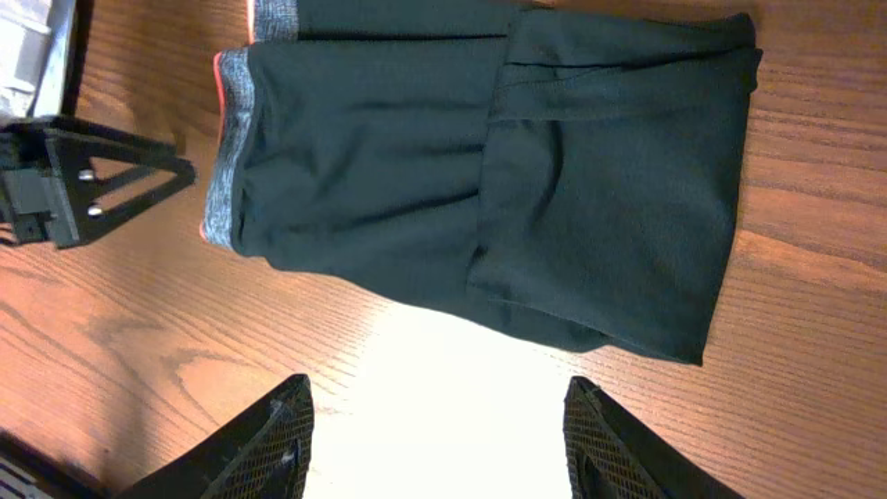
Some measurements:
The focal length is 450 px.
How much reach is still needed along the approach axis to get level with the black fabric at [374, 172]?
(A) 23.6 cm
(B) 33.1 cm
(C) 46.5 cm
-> A
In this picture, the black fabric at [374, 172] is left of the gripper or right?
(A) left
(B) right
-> A
